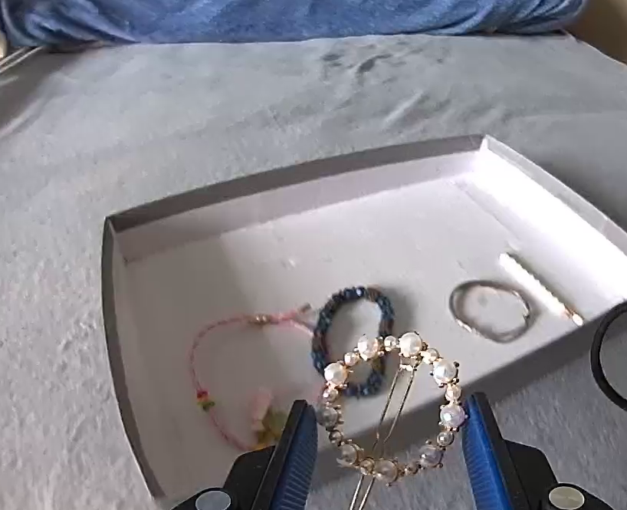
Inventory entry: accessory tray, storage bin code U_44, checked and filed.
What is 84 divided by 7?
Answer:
It is 12.
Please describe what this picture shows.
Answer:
A gripper with blue and black fingers is at a round pearl hair clip, in front of a shallow box of bracelets and accessories on a grey fabric surface.
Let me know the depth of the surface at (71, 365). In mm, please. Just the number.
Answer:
226
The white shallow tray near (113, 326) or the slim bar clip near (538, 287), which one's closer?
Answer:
white shallow tray
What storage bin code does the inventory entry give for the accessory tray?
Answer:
The storage bin code given is U_44.
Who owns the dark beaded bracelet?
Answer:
The photo can't tell me that.
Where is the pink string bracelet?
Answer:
The pink string bracelet is in the shallow box, next to a dark beaded bracelet.
